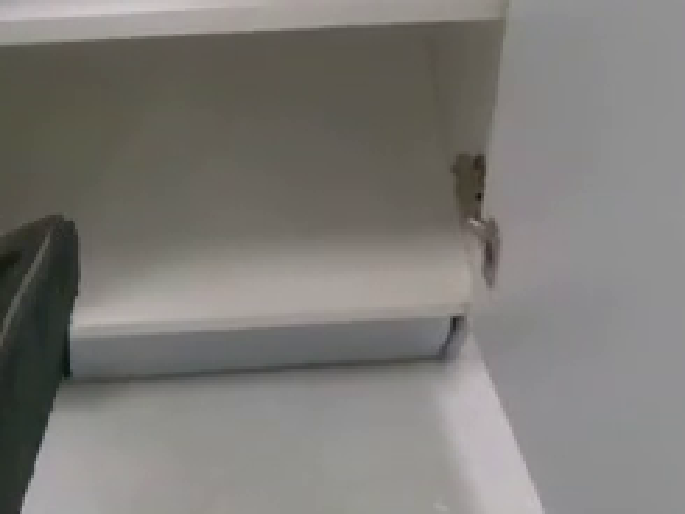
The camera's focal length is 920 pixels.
In this photo, does the surface at x=636, y=389 lie less than 8 inches from the point the shot was taken from?
no

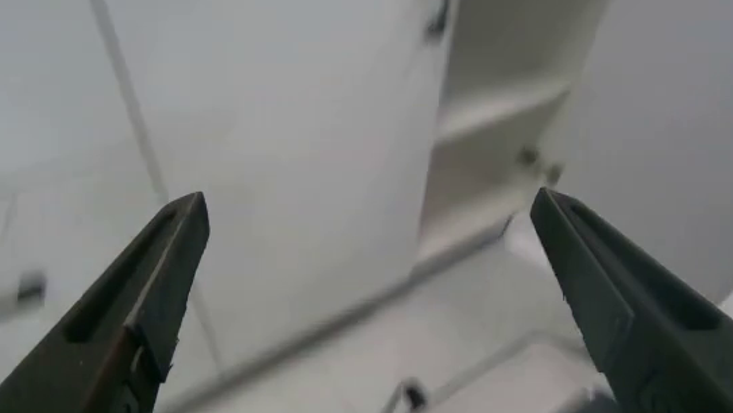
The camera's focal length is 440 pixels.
In this photo, does the surface at x=361, y=16 lie less than 14 inches from the point the shot was taken from?
no

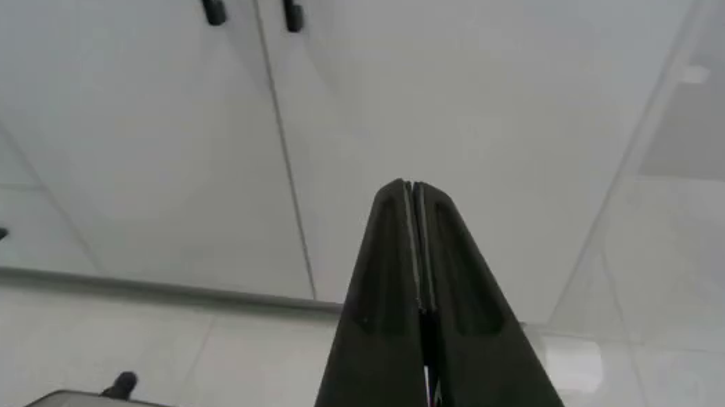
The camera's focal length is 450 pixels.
In this photo, does the surface at x=714, y=164 lie less than 70 inches from the point the shot was taken from?
yes

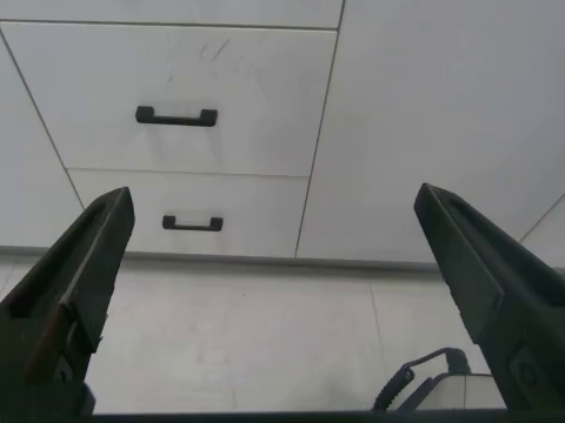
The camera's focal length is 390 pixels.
In this photo, does the surface at x=558, y=327 lie less than 7 inches from the point the shot was taken from?
yes

